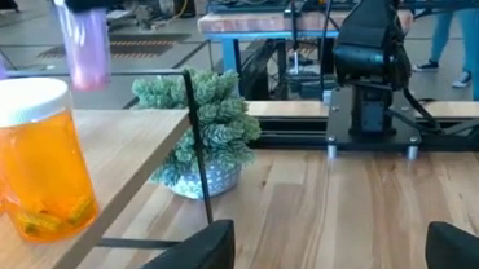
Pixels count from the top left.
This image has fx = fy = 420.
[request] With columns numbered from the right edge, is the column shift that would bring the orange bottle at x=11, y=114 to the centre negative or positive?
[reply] negative
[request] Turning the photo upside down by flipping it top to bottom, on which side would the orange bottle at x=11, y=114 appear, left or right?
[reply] left
